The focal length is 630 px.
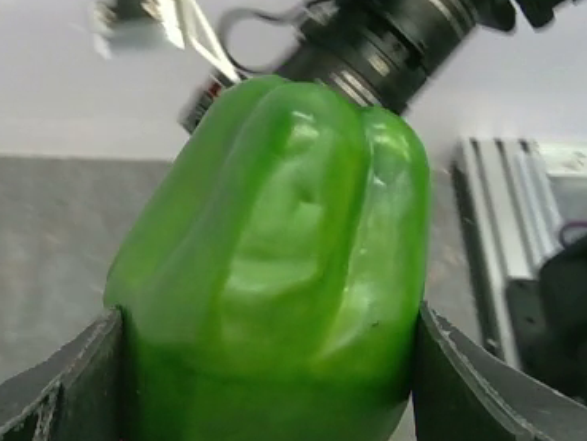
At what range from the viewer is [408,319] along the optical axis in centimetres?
13.0

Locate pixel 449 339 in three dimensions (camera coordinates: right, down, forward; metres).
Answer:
(0.030, 0.023, 0.118)

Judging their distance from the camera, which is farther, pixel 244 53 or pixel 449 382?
pixel 244 53

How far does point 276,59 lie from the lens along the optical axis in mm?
678

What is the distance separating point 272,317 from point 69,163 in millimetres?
658

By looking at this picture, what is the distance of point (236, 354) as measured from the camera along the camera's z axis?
0.387ft

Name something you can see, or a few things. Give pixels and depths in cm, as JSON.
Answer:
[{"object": "pepper", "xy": [272, 284], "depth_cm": 11.8}]

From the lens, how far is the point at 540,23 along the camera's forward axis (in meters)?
0.263

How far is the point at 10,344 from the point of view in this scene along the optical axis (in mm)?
559

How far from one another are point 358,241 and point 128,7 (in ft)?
0.599

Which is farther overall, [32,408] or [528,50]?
[528,50]

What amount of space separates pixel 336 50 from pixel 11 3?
0.503 metres

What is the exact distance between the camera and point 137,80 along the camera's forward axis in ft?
2.299

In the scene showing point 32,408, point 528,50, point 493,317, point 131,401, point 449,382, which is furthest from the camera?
point 528,50

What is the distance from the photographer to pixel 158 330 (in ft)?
0.404

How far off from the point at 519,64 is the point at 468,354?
0.638 meters

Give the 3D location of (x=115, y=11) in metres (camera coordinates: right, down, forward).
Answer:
(-0.075, -0.087, 0.262)

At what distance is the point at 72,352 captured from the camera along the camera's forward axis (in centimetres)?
11.2
